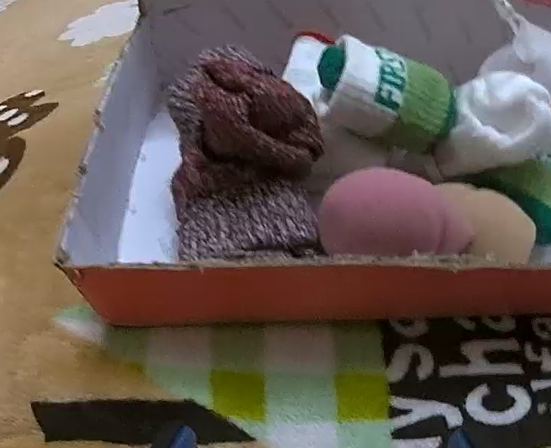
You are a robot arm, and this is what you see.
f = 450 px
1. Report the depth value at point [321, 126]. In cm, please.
Point [321, 126] sits about 18.6 centimetres away.
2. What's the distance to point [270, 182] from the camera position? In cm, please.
That's 16.6 centimetres.
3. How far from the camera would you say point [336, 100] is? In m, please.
Looks like 0.169 metres.
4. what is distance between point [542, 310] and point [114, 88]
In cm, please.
I get 21.6 centimetres.
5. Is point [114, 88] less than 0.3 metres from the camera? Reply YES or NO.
YES.
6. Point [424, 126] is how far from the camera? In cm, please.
Its depth is about 17.3 centimetres.
